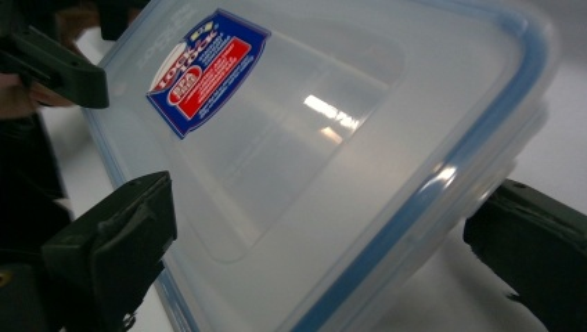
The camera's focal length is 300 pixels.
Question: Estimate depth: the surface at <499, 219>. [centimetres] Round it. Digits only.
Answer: 8

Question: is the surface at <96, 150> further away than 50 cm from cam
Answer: No

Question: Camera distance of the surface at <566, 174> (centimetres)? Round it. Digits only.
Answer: 11

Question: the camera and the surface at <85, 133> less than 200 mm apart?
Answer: No

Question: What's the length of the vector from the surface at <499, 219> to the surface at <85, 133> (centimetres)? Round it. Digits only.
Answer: 33

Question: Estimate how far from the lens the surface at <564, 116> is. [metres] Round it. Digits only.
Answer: 0.12

